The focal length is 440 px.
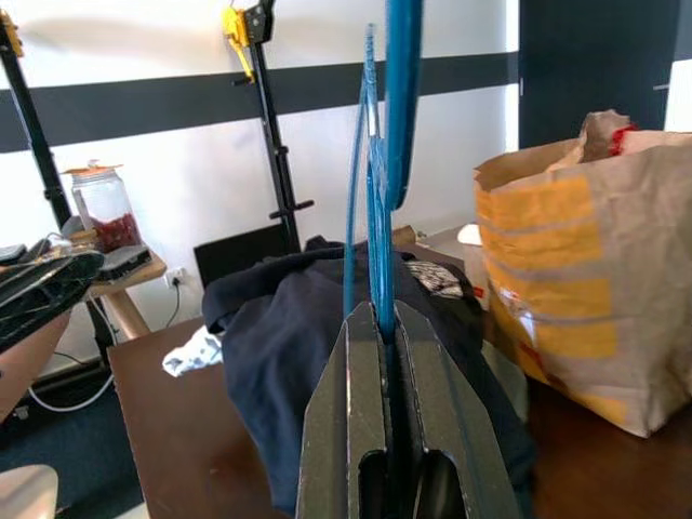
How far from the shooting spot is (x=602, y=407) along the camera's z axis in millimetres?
381

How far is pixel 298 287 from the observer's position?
421 mm

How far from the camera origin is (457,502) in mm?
61

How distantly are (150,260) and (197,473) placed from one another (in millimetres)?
698

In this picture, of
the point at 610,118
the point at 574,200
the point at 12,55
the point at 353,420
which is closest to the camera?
the point at 353,420

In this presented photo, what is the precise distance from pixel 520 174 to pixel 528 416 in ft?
0.825

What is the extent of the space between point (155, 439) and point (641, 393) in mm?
468

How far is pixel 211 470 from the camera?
1.322ft

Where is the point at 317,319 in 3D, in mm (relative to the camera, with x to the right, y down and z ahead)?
(-24, 56, 359)

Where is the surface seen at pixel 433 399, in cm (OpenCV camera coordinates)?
(1.5, 2.5, 7.3)

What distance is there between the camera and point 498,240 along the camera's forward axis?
0.368 meters

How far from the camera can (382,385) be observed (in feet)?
0.255

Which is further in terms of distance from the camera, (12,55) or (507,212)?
(12,55)

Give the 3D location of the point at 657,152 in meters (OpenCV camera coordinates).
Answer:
(0.252, -0.079, 0.347)

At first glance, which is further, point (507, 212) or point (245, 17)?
point (245, 17)

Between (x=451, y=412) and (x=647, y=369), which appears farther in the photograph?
(x=647, y=369)

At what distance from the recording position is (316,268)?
0.474 meters

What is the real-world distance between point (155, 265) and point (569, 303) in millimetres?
879

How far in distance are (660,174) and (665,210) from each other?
1.15 inches

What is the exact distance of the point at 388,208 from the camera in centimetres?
8.0

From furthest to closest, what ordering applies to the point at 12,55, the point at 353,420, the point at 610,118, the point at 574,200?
the point at 12,55 > the point at 610,118 > the point at 574,200 > the point at 353,420

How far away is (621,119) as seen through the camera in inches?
17.97

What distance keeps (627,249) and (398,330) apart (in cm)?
32.6
